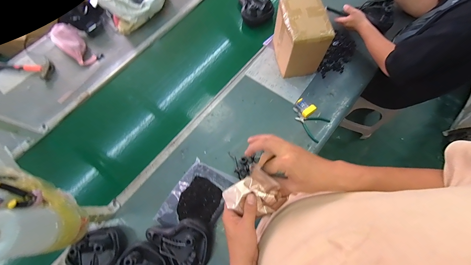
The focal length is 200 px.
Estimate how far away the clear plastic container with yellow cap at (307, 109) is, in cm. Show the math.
Edge pixels: (298, 99), (312, 114)
Physical size parallel to the image plane ≈ 9.3 cm
Size in the image = √((312 - 298)² + (114 - 99)²) = 21 px
Distance from the camera = focal length × physical size / size in the image = 200 × 9.3 / 21 = 88.6 cm
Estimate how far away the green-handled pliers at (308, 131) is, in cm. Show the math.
Edge pixels: (296, 120), (330, 120)
Physical size parallel to the image plane ≈ 15.6 cm
Size in the image = 330 - 296 = 34 px
Distance from the camera = focal length × physical size / size in the image = 200 × 15.6 / 34 = 91.8 cm
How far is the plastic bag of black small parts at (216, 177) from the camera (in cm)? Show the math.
Edge pixels: (210, 166), (165, 225)
Physical size parallel to the image plane ≈ 30.3 cm
Size in the image = √((210 - 165)² + (225 - 166)²) = 74 px
Distance from the camera = focal length × physical size / size in the image = 200 × 30.3 / 74 = 81.9 cm
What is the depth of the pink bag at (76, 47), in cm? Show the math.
Edge pixels: (53, 26), (96, 61)
Physical size parallel to the image plane ≈ 29.9 cm
Size in the image = √((96 - 53)² + (61 - 26)²) = 55 px
Distance from the camera = focal length × physical size / size in the image = 200 × 29.9 / 55 = 108.7 cm
